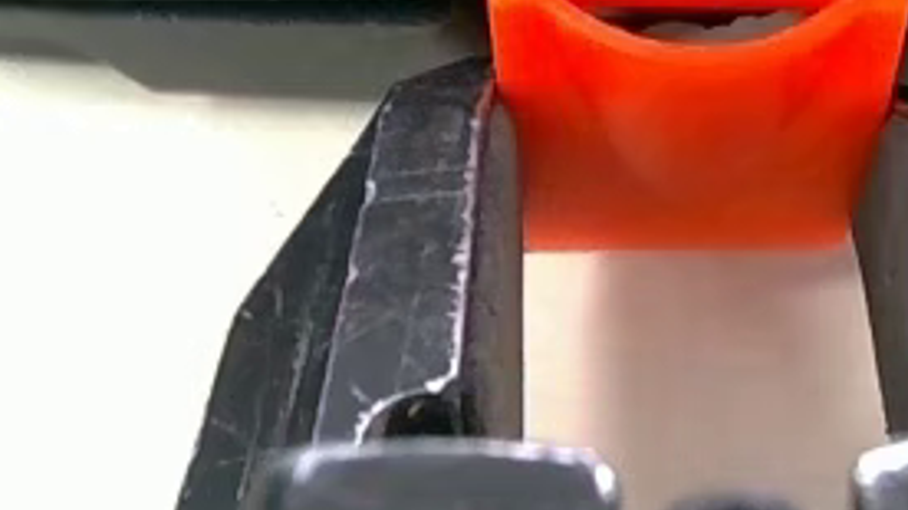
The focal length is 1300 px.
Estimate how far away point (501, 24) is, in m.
0.085
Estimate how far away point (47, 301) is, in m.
0.124
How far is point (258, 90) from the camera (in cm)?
12.0
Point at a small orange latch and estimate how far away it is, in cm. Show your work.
Location: (699, 64)
Endpoints: (491, 36), (906, 36)
Apparent size = 906 - 491 = 415 px
True size ≈ 2.7 cm
Depth = focal length · true size / apparent size = 1300 · 2.7 / 415 = 8.5 cm
